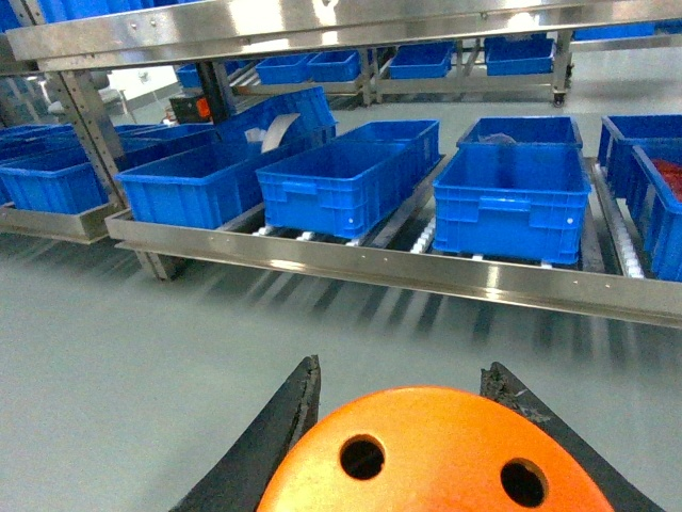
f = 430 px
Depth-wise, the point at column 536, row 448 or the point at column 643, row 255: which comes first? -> the point at column 536, row 448
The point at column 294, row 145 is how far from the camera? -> 161.6 cm
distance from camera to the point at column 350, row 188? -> 110.6 cm
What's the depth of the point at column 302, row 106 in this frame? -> 175.1 cm
